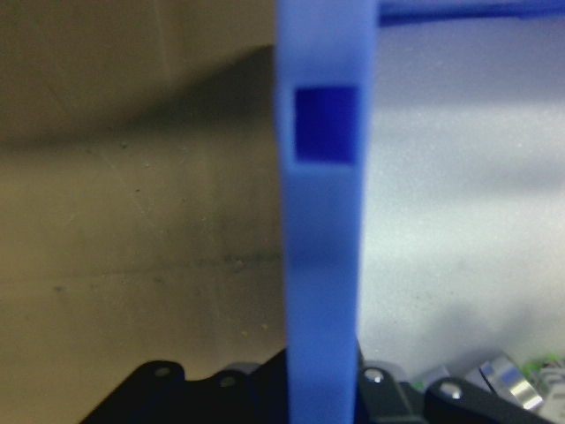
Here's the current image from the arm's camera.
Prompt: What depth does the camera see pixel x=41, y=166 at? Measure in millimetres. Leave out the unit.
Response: 210

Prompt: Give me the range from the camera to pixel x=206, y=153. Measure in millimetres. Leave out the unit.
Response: 214

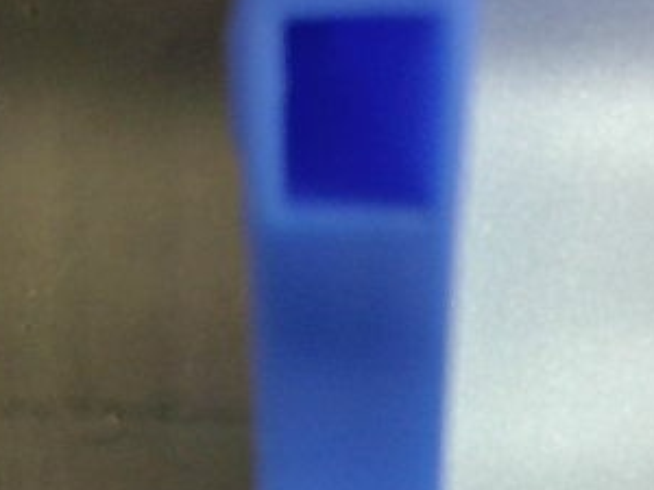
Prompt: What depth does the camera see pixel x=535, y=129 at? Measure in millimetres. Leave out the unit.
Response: 198

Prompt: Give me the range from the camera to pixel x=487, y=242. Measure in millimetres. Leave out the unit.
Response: 204

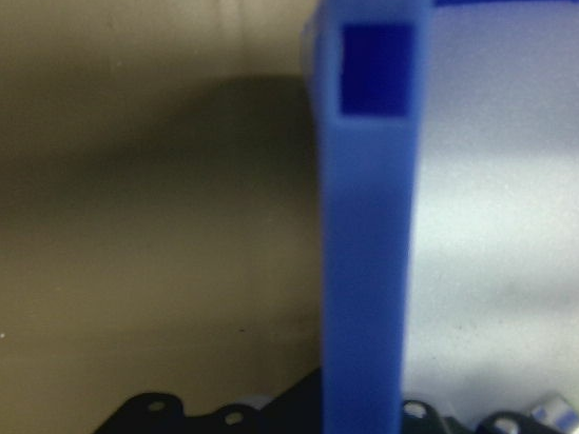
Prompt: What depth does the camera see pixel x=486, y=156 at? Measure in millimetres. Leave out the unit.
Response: 175

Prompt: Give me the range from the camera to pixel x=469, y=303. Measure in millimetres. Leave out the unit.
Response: 191

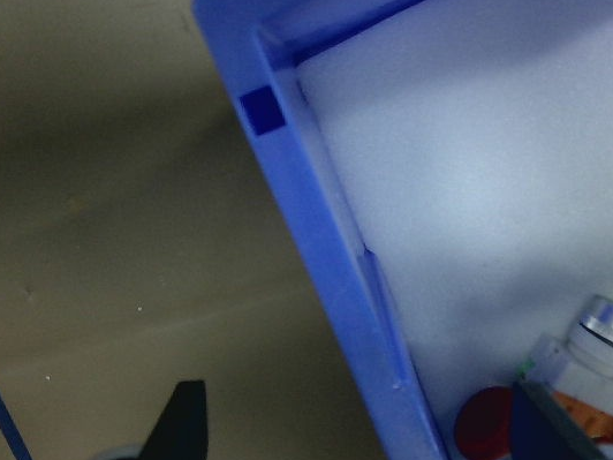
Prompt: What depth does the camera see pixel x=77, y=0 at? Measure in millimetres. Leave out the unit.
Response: 249

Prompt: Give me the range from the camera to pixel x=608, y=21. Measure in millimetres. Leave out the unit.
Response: 227

